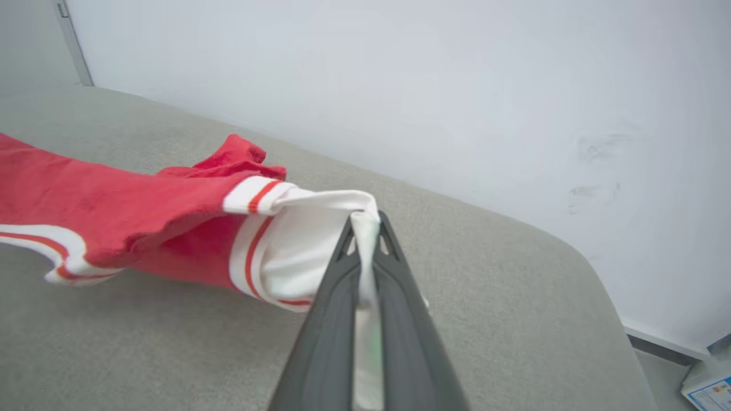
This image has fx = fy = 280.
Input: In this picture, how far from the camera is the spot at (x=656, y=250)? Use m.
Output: Maybe 0.566 m.
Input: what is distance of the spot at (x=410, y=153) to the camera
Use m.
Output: 0.627 m or so.
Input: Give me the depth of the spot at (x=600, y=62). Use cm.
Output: It's about 44.1 cm away.
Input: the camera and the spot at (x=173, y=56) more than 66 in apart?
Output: No
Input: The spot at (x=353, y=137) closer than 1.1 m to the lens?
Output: Yes
